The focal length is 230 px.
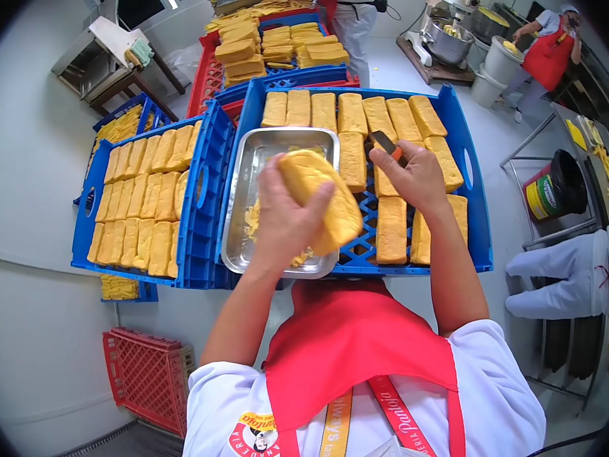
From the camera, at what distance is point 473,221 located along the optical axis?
1.337 feet

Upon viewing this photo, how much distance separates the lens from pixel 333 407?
18.5cm

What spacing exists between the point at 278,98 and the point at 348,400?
0.650 meters

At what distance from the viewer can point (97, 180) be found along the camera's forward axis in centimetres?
56.9

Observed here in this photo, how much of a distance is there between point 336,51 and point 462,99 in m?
2.091

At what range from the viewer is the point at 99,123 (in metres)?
1.253

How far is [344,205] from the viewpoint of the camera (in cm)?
30.8

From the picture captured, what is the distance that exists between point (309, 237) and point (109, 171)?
0.782 meters

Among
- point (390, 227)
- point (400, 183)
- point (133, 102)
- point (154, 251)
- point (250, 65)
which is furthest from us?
point (133, 102)

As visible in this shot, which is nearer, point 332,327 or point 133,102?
point 332,327

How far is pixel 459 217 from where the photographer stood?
0.429 meters

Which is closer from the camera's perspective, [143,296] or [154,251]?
[154,251]

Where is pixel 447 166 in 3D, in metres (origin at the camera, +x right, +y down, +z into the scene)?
(0.334, -0.146, 0.459)

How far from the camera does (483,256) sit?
0.358 metres

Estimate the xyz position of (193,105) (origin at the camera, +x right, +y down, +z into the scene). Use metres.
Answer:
(-0.458, -0.518, 0.797)

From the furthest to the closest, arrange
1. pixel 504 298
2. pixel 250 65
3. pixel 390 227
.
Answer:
pixel 504 298 > pixel 250 65 > pixel 390 227

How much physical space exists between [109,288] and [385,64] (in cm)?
296.8

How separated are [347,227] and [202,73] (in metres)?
1.114

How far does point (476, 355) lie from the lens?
20.0 cm

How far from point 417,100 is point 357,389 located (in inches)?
25.52

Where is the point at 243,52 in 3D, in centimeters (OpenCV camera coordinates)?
(-20.4, -59.8, 60.7)

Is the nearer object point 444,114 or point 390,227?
point 390,227

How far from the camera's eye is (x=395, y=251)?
42.0cm
